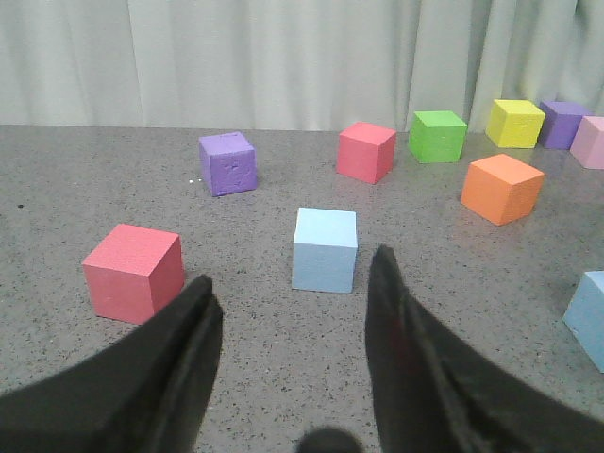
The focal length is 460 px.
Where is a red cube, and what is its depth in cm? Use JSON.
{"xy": [133, 271], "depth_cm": 38.1}
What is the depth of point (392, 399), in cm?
10.1
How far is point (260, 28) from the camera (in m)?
0.712
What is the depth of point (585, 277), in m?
0.403
